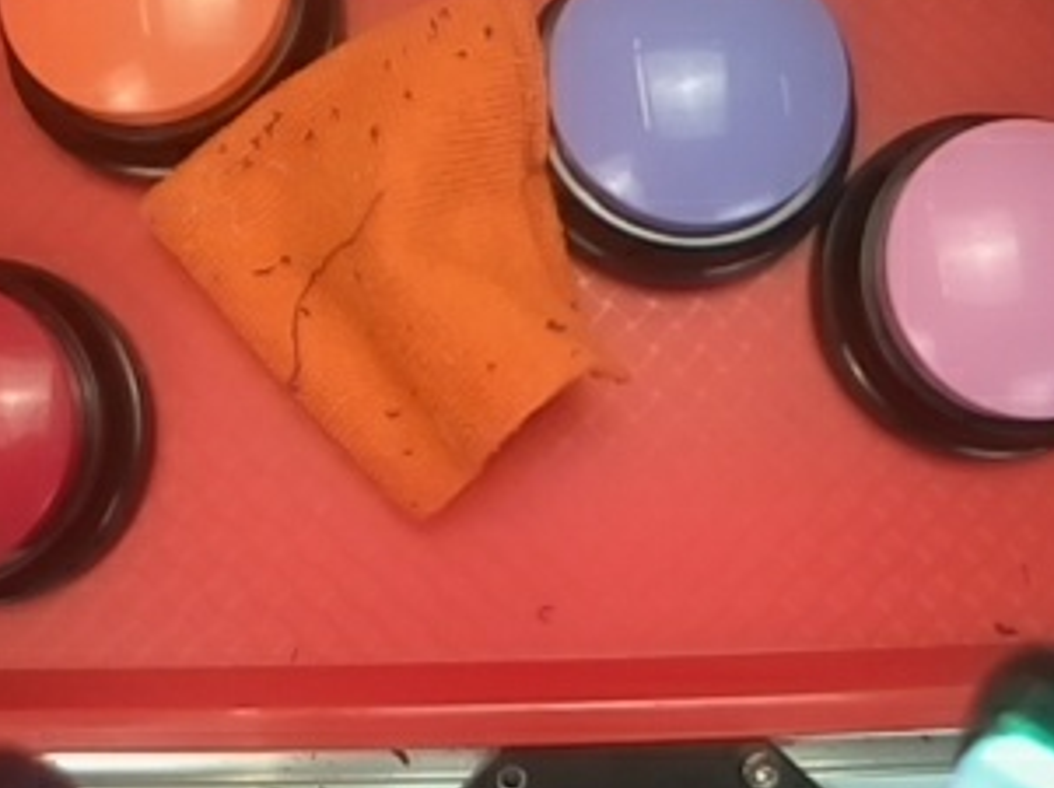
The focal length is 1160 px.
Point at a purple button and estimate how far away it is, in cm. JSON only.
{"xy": [695, 89], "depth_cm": 25.8}
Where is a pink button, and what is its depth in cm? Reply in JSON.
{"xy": [1020, 274], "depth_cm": 25.5}
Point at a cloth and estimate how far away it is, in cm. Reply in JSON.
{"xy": [397, 239], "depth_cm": 24.2}
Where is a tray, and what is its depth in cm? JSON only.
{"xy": [534, 611], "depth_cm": 27.9}
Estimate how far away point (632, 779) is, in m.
0.262
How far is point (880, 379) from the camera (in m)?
0.272
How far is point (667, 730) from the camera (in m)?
0.264
